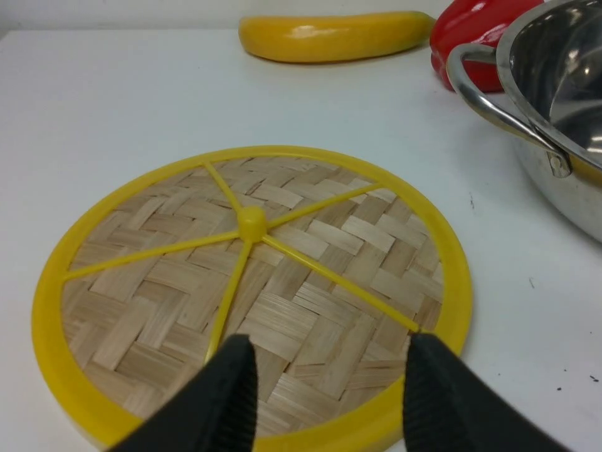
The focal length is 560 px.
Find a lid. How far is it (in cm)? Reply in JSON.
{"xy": [293, 270], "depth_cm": 27.4}
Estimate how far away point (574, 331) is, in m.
0.286
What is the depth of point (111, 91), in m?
0.457
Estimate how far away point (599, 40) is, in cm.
40.6
